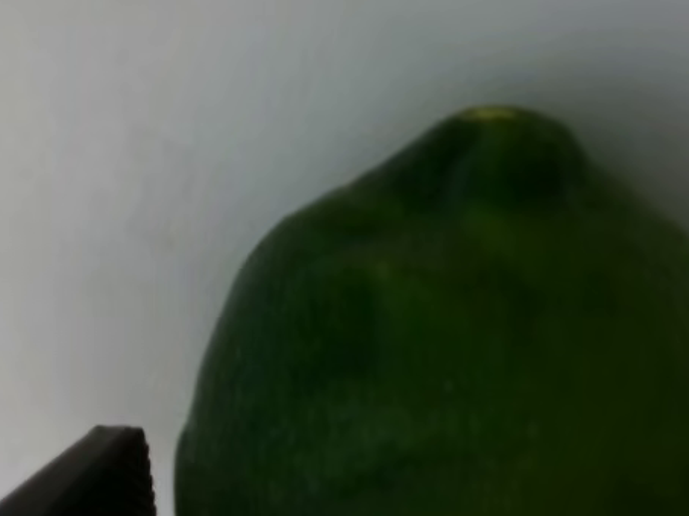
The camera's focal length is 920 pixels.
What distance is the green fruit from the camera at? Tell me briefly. Roughly 3.5 in.
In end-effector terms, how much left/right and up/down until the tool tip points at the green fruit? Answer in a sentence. Go 0.0 in to the left and 1.1 in up.
